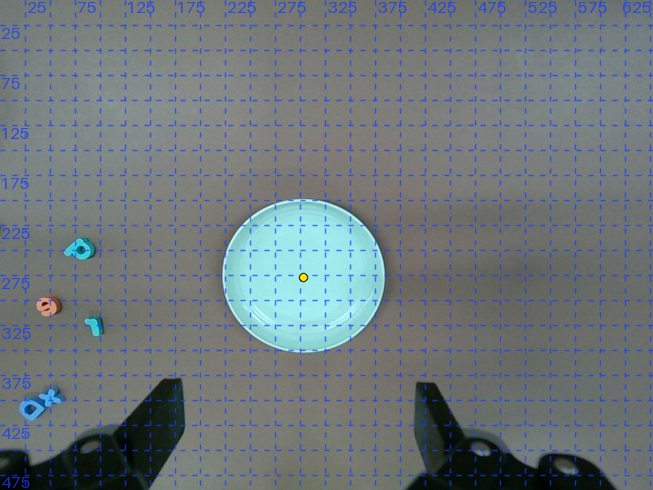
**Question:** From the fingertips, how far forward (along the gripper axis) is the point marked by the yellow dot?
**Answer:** That'd be 34.0 centimeters.

